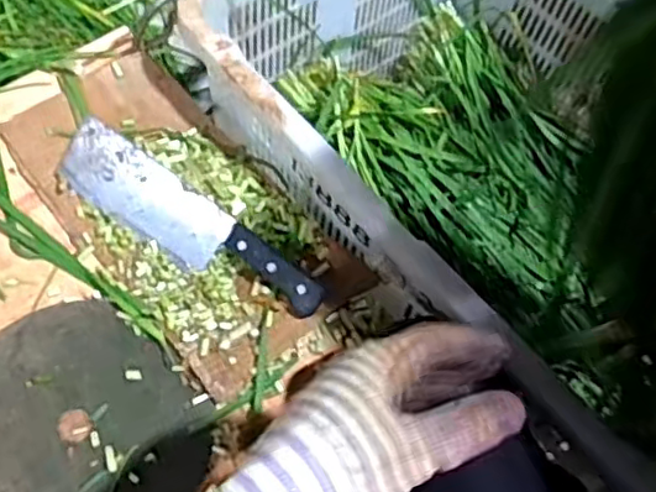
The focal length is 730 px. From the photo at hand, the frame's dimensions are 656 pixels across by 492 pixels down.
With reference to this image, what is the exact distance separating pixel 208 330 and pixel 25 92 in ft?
1.048

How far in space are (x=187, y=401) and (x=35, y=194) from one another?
0.790 feet

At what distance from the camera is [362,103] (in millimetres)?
815

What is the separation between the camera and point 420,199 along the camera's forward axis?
2.595 ft

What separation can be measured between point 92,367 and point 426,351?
32.9 cm

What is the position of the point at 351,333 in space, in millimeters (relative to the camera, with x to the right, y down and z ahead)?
(18, 73, 624)

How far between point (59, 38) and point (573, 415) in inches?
30.07

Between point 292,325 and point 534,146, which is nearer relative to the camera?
point 292,325

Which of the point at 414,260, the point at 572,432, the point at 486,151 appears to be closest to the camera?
the point at 572,432

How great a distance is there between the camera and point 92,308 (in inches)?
23.88

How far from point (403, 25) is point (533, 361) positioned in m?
0.574

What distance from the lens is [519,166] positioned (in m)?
0.907

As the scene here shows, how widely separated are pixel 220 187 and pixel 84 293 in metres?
0.150

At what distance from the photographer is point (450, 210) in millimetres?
805

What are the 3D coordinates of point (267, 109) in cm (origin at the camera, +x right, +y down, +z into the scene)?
(-5.3, -11.7, 61.6)

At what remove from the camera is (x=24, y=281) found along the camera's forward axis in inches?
24.16

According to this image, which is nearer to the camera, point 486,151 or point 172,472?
point 172,472

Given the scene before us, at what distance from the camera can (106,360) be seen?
58.8 centimetres

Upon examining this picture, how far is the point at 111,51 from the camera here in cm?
73.2

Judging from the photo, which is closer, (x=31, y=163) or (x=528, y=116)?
(x=31, y=163)

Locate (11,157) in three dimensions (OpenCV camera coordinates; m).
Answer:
(-0.299, -0.083, 0.668)

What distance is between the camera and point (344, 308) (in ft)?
2.071

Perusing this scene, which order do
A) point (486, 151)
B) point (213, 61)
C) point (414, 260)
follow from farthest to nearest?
point (486, 151)
point (213, 61)
point (414, 260)
